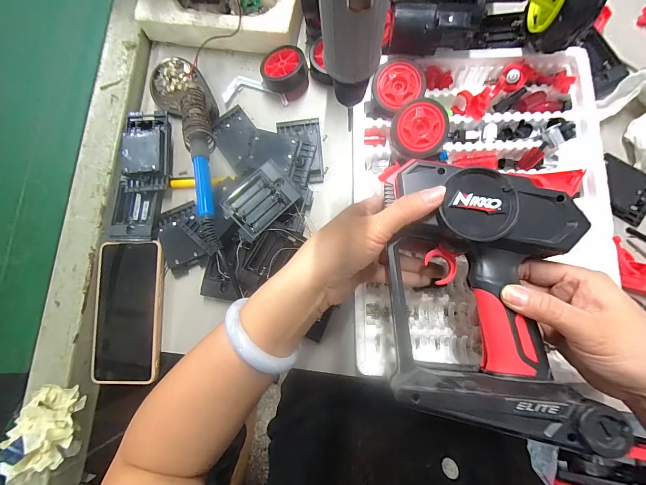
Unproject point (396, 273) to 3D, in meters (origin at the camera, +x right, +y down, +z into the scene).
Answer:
(0.058, 0.025, 0.234)

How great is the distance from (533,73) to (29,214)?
632mm

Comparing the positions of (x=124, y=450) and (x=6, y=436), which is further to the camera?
(x=6, y=436)

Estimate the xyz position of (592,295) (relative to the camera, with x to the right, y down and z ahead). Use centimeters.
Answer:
(18.8, 3.7, 20.6)

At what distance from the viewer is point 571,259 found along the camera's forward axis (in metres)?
0.32

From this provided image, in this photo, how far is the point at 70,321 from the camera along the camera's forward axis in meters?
0.34

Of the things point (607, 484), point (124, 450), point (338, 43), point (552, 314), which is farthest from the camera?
point (607, 484)

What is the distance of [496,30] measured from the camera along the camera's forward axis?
372 mm

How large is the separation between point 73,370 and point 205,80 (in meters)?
0.39

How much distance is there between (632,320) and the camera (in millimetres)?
192

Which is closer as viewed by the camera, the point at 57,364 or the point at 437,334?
the point at 437,334

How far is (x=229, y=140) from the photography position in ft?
1.20

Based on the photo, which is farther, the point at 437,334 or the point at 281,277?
the point at 437,334

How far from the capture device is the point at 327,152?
0.37 meters

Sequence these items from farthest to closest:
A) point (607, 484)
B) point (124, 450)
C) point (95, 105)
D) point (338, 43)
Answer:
point (607, 484), point (95, 105), point (124, 450), point (338, 43)

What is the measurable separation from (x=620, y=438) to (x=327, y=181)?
1.041ft

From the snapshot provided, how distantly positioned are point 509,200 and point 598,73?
0.940ft

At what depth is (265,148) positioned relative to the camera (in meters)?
0.34

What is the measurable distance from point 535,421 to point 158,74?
0.52 metres

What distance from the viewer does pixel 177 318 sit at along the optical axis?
13.88 inches

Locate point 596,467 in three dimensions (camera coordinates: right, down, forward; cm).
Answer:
(44.0, 36.2, 47.4)

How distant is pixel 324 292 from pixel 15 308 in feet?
1.30

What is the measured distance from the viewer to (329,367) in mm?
330
